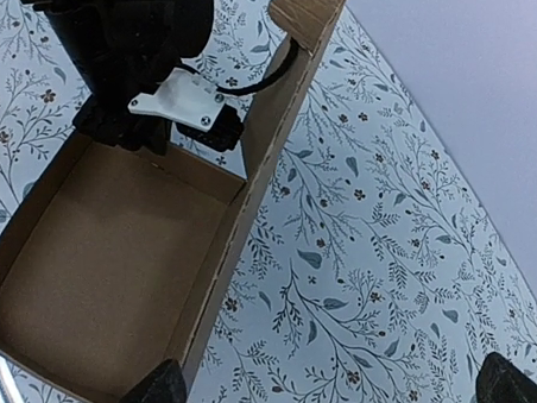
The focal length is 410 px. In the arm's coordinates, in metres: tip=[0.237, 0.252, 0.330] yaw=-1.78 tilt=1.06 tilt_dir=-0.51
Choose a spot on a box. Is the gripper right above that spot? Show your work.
Box: pixel (103, 281)
Going straight down, the gripper lands at: (177, 386)
Offset right in the picture ~ -0.083 m
Offset up in the picture ~ 0.089 m
Picture right, in the arm's axes = (cos(yaw), sin(yaw)) = (cos(-1.78), sin(-1.78)) = (-0.208, -0.978)
Picture up, in the arm's axes = (-sin(yaw), cos(yaw)) = (0.978, -0.208)
Move = offset right * picture right + offset up * picture up = -0.083 * (-0.208, -0.978) + 0.089 * (0.978, -0.208) = (0.104, 0.063) m
Target = tip + move = (0.237, 0.252) + (0.104, 0.063) = (0.341, 0.315) m
Distance to move = sqrt(0.104**2 + 0.063**2) = 0.122 m
Lined up (within 0.02 m)? 0.122 >= 0.02, so no
